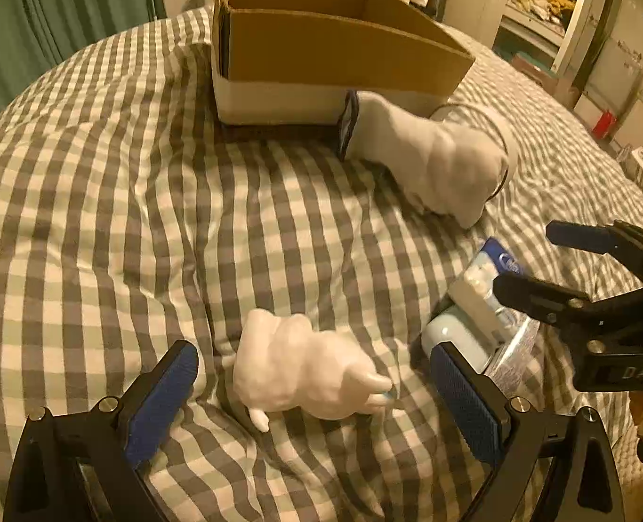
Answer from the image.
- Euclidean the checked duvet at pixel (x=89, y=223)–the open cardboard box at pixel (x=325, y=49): 16.8 cm
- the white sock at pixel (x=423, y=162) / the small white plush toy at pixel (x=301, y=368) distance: 14.5 cm
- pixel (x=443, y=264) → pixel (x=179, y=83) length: 27.9 cm
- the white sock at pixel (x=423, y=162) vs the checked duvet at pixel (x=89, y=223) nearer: The checked duvet
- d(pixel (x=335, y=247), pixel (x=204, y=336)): 9.5 cm
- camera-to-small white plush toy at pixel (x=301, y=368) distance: 12.0 cm
